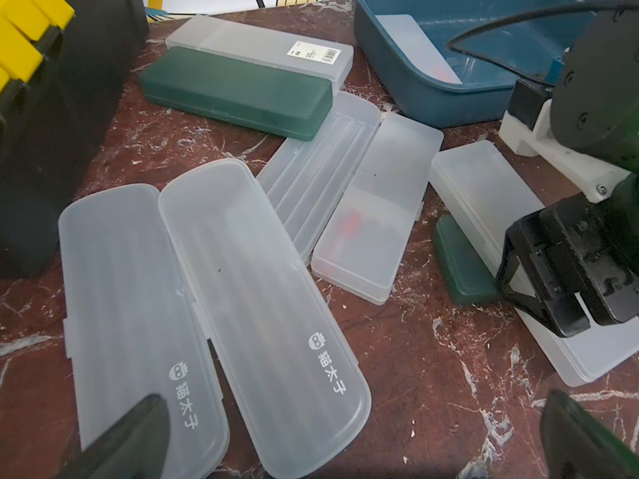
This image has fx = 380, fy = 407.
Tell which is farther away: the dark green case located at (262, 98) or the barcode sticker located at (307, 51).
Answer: The barcode sticker.
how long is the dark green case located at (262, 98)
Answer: 199 mm.
